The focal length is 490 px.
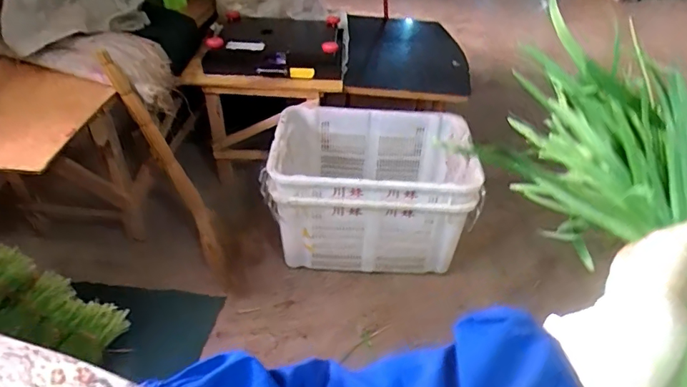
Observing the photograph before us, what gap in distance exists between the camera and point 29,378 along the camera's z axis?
183mm

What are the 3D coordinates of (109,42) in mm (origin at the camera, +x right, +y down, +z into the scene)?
(-777, -501, 1662)

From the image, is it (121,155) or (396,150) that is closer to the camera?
(121,155)

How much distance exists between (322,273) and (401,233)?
36.4 cm

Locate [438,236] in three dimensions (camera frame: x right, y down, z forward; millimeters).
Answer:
(334, 150, 1699)

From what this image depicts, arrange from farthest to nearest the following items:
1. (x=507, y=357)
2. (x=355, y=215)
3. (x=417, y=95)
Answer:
(x=417, y=95) → (x=355, y=215) → (x=507, y=357)

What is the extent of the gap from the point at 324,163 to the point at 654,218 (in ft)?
5.893

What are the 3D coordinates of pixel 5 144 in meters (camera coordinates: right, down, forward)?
(-0.869, -0.127, 1.307)

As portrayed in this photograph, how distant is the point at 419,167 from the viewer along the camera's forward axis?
6.687 ft

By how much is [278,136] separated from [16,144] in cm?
76.3

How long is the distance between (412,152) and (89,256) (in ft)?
4.127

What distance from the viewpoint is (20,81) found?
1.377 metres

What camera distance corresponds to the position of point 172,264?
6.332 ft

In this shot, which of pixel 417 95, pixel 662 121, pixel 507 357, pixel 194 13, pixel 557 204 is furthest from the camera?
pixel 194 13

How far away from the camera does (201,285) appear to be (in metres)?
1.894

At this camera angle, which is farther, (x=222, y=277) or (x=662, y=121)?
(x=222, y=277)

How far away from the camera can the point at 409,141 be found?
1989 millimetres

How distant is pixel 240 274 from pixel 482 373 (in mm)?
1709

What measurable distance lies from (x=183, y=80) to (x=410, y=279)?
1.121 meters

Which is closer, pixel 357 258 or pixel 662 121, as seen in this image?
pixel 662 121

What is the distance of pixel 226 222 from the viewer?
183.6 centimetres

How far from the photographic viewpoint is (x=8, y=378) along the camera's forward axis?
17.6cm

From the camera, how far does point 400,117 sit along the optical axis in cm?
192.1
